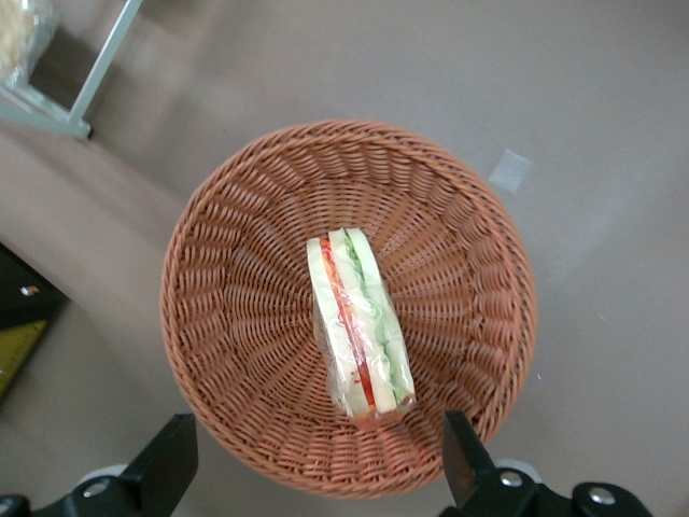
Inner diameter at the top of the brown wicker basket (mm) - 274 mm
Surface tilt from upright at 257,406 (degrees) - 28 degrees
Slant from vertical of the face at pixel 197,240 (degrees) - 28 degrees
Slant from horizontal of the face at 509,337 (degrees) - 67 degrees
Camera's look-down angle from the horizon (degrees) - 81 degrees
